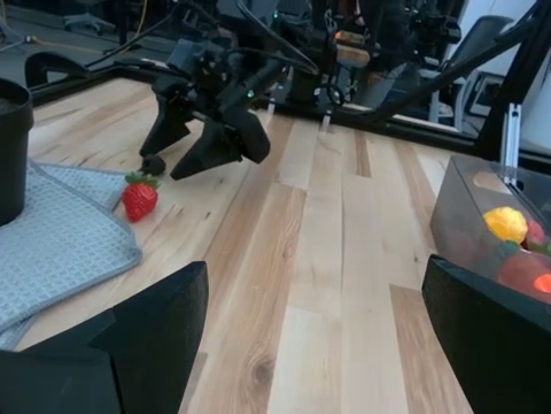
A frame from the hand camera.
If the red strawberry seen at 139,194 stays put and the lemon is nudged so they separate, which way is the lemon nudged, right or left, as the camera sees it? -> Right.
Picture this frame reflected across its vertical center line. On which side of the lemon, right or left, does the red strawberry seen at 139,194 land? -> Right.
